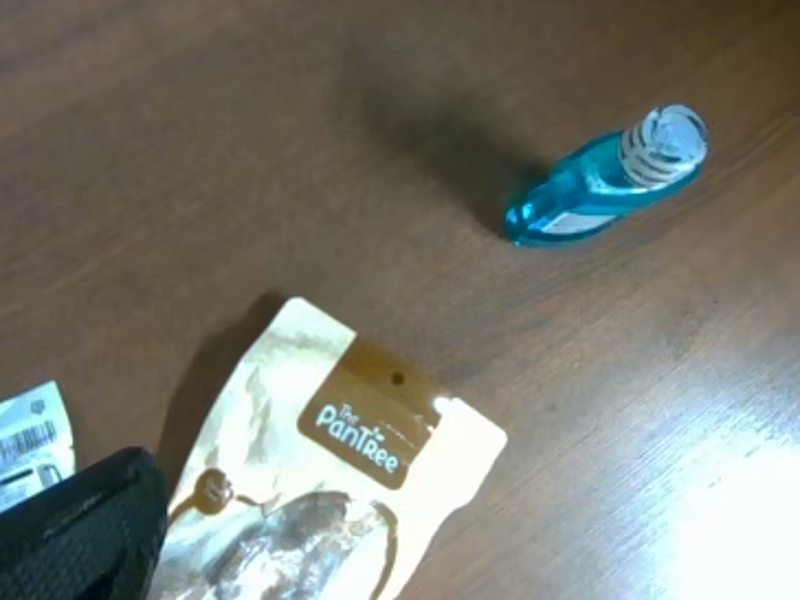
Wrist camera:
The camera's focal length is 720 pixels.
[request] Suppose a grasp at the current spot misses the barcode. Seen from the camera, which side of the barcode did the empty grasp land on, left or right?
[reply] Right.
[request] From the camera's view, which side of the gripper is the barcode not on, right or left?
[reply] Right.
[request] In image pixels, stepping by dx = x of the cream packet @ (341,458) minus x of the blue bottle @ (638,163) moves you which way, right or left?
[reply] Left.
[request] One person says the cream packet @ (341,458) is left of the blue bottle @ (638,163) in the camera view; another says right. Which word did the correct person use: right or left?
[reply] Left.
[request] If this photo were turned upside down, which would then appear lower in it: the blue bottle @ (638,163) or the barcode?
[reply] The blue bottle.
